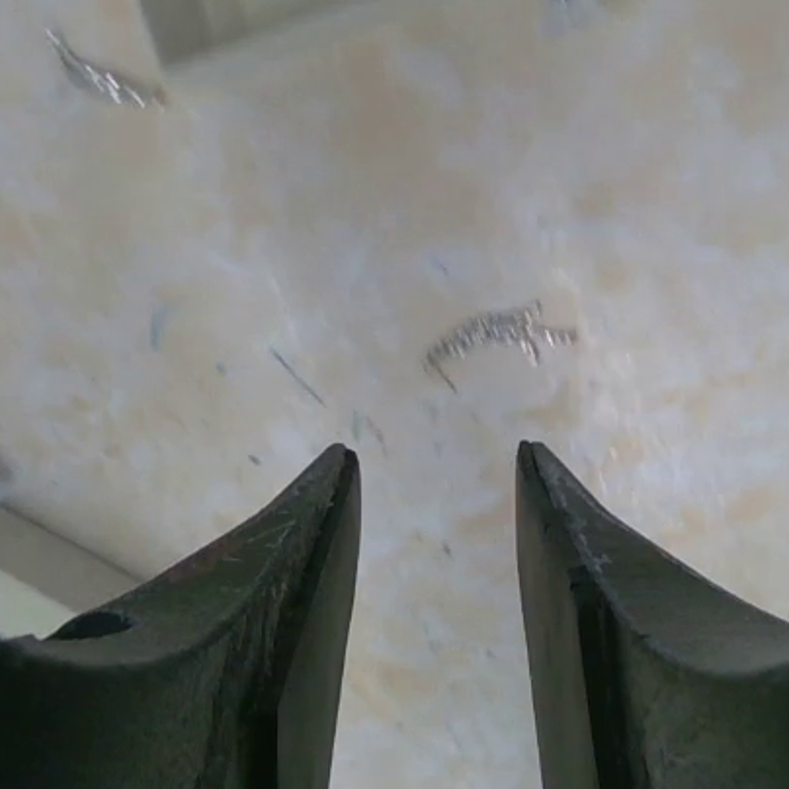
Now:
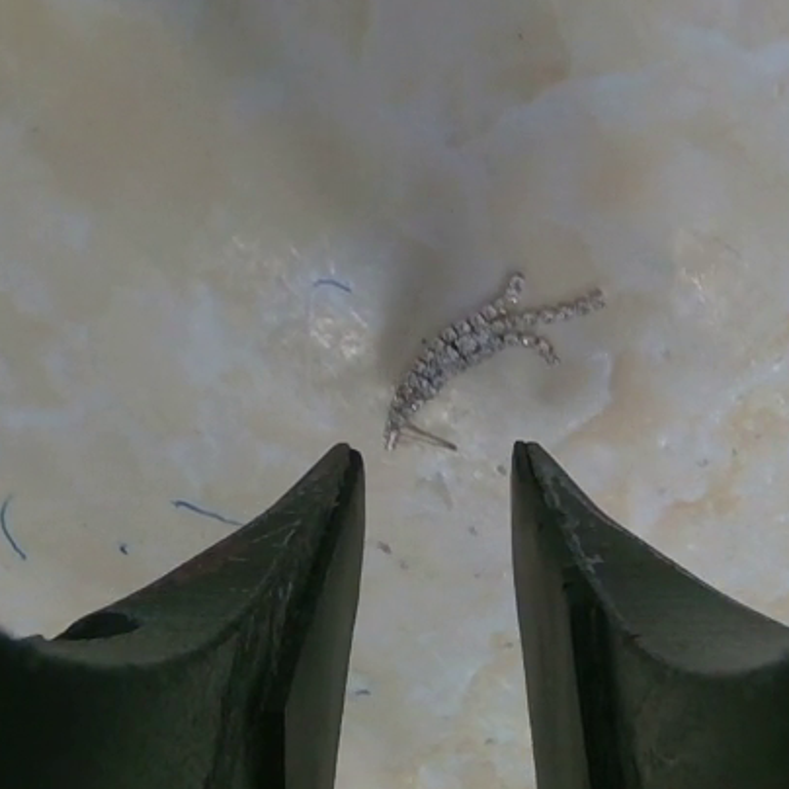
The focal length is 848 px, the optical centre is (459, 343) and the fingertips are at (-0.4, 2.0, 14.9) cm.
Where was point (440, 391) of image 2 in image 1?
[465, 353]
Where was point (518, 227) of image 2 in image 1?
[546, 279]
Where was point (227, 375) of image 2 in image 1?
[353, 290]
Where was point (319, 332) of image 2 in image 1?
[418, 288]
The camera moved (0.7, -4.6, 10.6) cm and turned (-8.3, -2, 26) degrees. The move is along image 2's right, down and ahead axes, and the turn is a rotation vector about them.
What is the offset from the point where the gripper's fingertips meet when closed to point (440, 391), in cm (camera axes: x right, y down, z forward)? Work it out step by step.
Same point in image 1: (465, 353)
Lens distortion: small
Without the rotation = (465, 353) rotated by (8.3, 2, -26) degrees = (470, 223)
Shift in y = 223 − 391 = -168 px
Pixels from centre = 223 − 343 = -120 px
Depth = (focal length × move down − pixels from centre × move ahead) / shift = (848 × (-4.6) − (-120) × 10.6) / (-168) = (-3900.8 − (-1272)) / (-168) = -2628.8 / (-168) = 15.6 cm
Right of the camera = (x − centre x) × depth / focal length = (440 − 459) × 15.6 / 848 = -0.3 cm
Down from the camera = (y − centre y) × depth / focal length = (391 − 343) × 15.6 / 848 = 0.9 cm
Offset = (right, down, depth) − fingertips = (-0.3, 0.9, 15.6) − (-0.4, 2.0, 14.9) = (0.1, -1.1, 0.7) cm
Would closing now pinch that exact spot? maybe
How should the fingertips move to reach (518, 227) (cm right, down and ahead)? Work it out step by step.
Same point in image 1: (546, 279)
Lens distortion: small
Without the rotation = (546, 279) rotated by (8.3, 2, -26) degrees = (512, 117)
Shift in y = 117 − 227 = -110 px
Pixels from centre = 117 − 343 = -226 px
Depth = (focal length × move down − pixels from centre × move ahead) / shift = (848 × (-4.6) − (-226) × 10.6) / (-110) = (-3900.8 − (-2395.6)) / (-110) = -1505.2 / (-110) = 13.7 cm
Right of the camera = (x − centre x) × depth / focal length = (518 − 459) × 13.7 / 848 = 1.0 cm
Down from the camera = (y − centre y) × depth / focal length = (227 − 343) × 13.7 / 848 = -1.9 cm
Offset = (right, down, depth) − fingertips = (1.0, -1.9, 13.7) − (-0.4, 2.0, 14.9) = (1.4, -3.9, -1.2) cm
Would closing now pinch that exact spot? no
